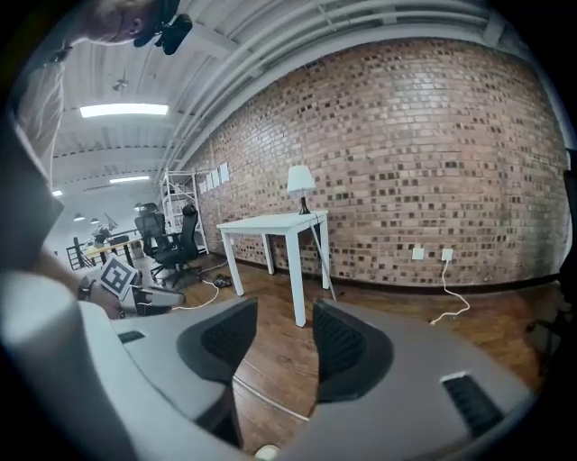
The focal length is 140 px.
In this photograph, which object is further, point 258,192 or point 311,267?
point 258,192

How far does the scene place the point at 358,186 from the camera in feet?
3.142

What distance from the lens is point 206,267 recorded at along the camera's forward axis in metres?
1.980

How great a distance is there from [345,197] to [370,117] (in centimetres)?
67.4

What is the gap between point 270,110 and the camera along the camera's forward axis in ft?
3.910

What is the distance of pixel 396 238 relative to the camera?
0.865 metres

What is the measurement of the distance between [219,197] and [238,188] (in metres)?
0.542

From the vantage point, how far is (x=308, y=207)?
1238 millimetres

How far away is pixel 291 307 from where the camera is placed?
1.025 meters

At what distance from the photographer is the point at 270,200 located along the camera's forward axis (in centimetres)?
147.0

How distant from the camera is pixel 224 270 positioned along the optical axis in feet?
6.004

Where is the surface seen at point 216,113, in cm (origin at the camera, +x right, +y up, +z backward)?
(-115.8, 191.0, -168.3)

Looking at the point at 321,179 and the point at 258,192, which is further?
the point at 258,192

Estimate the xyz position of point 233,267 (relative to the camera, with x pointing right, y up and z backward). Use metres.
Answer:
(-0.510, -0.365, -1.207)

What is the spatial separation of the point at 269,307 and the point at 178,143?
3304 millimetres

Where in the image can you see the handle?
[271, 402]

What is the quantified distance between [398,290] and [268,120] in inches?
81.97

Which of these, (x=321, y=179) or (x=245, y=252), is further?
(x=245, y=252)
